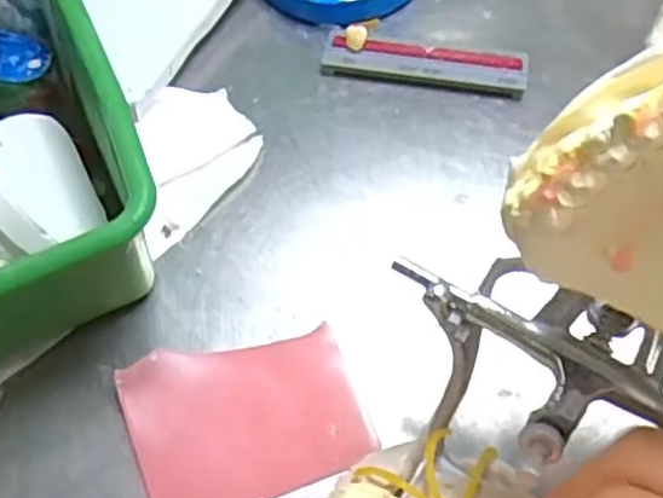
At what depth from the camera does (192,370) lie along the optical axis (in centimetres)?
26.4

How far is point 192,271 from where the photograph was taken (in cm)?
28.9

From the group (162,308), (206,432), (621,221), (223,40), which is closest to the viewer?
(621,221)

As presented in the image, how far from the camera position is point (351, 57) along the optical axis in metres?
0.327

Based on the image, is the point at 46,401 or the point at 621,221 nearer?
the point at 621,221

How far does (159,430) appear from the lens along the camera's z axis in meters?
0.257

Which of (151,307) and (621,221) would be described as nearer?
(621,221)

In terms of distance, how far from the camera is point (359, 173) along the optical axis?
307 millimetres

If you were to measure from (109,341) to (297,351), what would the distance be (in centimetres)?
6.6

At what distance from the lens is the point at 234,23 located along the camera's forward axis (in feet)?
1.136

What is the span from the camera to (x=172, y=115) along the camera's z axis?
31.7cm

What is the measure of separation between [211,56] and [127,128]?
0.110 metres

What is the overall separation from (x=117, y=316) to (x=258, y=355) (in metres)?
0.055

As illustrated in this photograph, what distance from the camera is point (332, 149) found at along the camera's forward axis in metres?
0.313

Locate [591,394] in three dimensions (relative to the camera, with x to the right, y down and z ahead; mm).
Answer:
(66, 37, 202)

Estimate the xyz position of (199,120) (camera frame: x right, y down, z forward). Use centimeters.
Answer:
(-5.3, -5.1, 31.6)

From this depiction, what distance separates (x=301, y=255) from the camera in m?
0.290

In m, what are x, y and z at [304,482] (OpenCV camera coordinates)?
(-0.009, 0.074, 0.251)

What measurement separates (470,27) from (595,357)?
183 mm

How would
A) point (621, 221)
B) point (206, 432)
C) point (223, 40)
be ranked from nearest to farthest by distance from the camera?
point (621, 221)
point (206, 432)
point (223, 40)

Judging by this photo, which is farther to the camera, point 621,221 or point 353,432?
point 353,432

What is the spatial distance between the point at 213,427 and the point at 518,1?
0.734 feet
